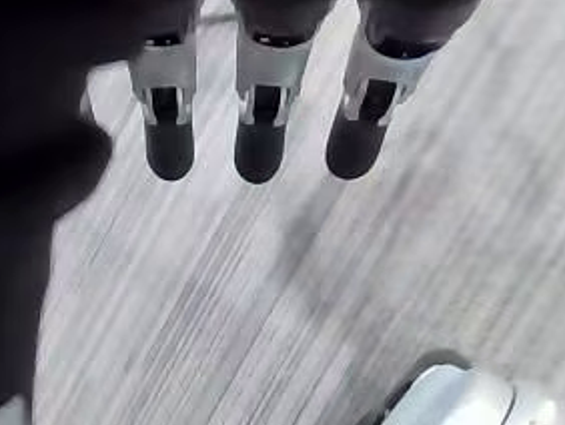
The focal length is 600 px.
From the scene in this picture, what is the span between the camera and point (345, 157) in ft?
0.571

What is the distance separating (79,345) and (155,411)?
123mm

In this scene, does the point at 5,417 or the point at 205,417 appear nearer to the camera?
the point at 5,417

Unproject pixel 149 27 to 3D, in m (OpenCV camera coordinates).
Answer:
(-0.014, -0.020, 0.065)

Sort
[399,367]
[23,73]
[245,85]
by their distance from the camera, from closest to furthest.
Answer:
[23,73] → [245,85] → [399,367]

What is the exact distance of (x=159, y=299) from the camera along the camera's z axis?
67.1 cm

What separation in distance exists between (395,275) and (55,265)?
394 mm

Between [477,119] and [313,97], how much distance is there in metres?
0.165

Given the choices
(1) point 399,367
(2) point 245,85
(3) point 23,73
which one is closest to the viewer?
(3) point 23,73

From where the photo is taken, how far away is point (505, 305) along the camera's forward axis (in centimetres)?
60.6

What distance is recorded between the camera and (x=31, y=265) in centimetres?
5.9

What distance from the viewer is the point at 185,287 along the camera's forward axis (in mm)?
668

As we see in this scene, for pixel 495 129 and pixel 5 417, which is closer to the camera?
pixel 5 417

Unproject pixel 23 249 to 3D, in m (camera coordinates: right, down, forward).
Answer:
(-0.026, 0.003, 0.057)

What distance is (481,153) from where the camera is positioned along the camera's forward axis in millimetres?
642

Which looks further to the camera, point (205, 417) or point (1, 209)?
point (205, 417)

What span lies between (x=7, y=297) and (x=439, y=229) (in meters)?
0.604

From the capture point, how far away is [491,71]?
65.7cm

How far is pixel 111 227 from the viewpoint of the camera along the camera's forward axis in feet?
2.304

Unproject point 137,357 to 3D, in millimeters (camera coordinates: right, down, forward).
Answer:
(-163, 164, 658)

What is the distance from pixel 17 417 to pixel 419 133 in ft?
2.047

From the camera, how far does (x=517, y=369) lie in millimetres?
592

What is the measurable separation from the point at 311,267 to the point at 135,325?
0.689 feet
